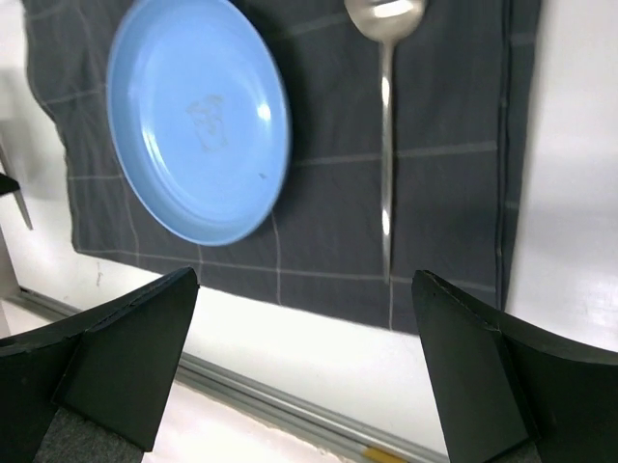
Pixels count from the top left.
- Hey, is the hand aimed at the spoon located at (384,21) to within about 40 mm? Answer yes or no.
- no
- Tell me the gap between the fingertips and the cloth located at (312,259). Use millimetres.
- about 157 mm
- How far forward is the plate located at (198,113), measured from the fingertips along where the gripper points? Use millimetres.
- about 201 mm
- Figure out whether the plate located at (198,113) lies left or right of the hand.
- left
